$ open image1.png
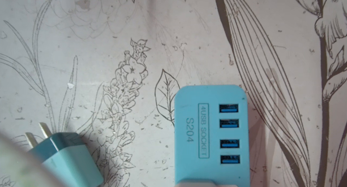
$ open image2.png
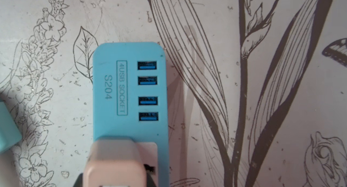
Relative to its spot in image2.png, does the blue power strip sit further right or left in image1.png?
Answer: Right
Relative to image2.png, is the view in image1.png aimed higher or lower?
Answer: Higher
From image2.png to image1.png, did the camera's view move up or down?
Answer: Up
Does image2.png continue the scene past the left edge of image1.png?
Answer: No
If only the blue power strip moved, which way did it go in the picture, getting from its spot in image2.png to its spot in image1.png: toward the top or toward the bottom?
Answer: Toward the bottom
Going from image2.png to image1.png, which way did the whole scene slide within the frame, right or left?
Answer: Right
